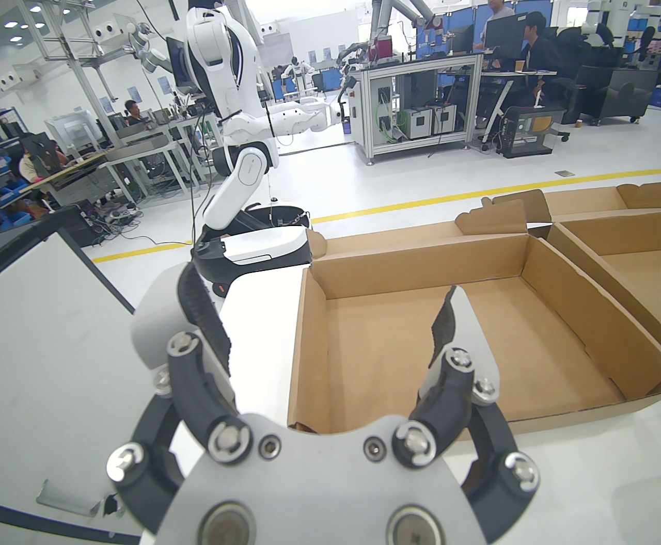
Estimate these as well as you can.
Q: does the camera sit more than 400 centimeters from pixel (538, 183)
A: Nope.
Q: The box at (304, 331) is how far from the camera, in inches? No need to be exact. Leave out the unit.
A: 10
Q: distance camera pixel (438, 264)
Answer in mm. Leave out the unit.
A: 356
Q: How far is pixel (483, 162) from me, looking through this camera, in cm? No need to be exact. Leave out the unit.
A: 247
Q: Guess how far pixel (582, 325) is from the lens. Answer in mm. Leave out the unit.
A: 255
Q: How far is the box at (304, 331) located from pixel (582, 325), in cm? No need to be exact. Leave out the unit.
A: 31
